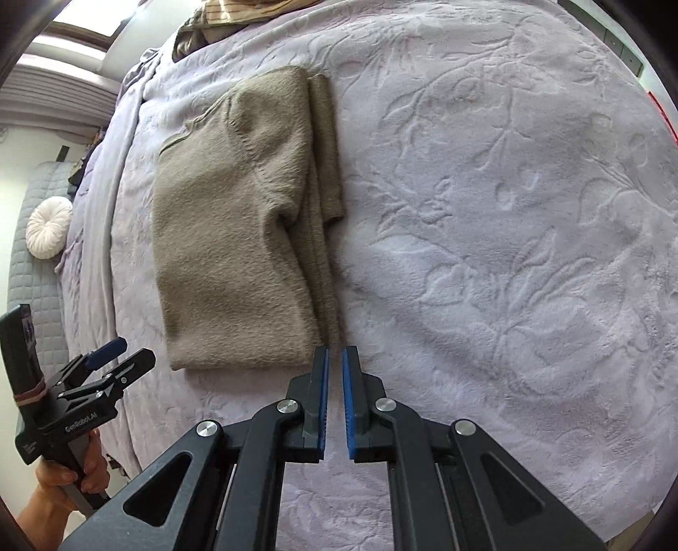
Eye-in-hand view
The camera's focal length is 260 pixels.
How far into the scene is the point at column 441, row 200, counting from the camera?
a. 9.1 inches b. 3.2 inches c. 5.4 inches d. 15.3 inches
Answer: c
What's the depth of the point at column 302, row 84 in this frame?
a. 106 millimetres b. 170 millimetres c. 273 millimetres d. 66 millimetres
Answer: b
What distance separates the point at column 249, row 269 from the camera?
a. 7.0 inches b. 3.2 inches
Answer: a
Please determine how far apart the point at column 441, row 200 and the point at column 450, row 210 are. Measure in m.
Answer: 0.008 metres
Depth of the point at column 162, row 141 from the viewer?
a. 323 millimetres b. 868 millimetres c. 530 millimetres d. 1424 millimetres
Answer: a
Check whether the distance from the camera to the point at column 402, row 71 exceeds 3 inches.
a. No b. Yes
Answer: b
